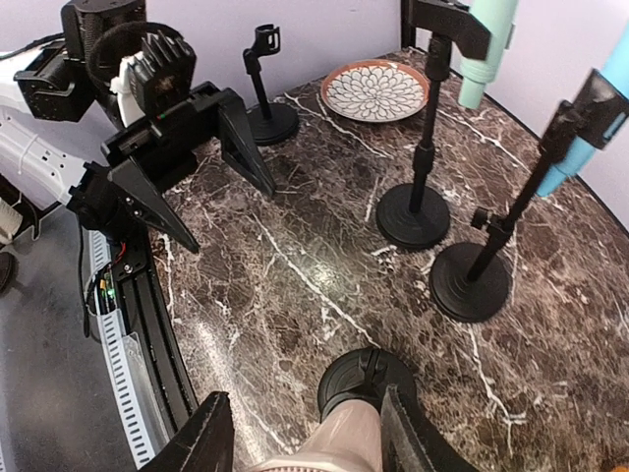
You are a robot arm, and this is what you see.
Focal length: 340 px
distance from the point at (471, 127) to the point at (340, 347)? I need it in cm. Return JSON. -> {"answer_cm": 45.3}
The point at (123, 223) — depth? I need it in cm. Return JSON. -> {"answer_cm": 50.3}
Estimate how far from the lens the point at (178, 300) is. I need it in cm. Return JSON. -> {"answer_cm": 46.5}
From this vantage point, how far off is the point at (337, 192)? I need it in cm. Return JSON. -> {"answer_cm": 51.8}
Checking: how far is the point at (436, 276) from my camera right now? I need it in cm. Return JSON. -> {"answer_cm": 40.9}
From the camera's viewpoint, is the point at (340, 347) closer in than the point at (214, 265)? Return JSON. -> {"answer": true}
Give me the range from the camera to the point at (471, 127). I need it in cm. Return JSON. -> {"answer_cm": 54.8}
